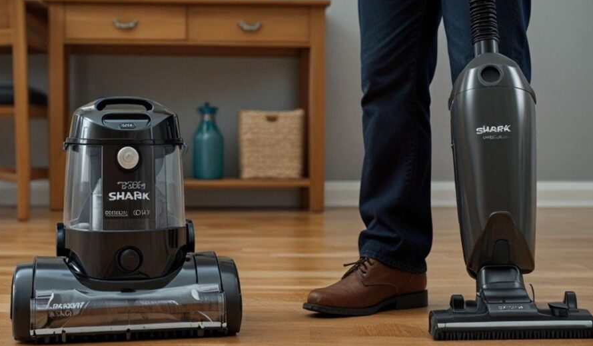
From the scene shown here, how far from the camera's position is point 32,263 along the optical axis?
106 centimetres

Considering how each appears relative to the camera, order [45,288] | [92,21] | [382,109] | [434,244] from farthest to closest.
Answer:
[92,21], [434,244], [382,109], [45,288]

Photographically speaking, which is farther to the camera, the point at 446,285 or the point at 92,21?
the point at 92,21

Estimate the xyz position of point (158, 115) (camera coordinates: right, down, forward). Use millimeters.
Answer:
(-184, -77, 1059)

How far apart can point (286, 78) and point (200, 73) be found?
14.1 inches

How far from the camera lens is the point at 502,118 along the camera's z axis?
1000 millimetres

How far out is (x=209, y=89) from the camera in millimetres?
3315

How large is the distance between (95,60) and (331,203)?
3.72 feet

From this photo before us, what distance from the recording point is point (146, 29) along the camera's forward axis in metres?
2.89

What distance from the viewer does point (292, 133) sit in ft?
9.96

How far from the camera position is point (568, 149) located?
3376 mm

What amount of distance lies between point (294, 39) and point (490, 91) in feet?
6.54

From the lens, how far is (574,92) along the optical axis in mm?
3380

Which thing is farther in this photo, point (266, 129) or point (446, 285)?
point (266, 129)

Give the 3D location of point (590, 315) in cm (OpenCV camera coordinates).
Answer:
(38, 19, 105)

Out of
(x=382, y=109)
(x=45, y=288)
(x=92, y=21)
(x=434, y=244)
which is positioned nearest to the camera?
(x=45, y=288)

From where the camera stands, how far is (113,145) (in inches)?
40.2

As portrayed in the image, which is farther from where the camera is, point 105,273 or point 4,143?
point 4,143

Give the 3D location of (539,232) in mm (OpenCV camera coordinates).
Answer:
(722, 176, 2382)

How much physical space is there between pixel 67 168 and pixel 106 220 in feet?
0.38

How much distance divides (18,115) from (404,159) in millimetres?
1717

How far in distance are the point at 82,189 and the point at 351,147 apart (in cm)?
233

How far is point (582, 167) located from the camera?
3.38 metres
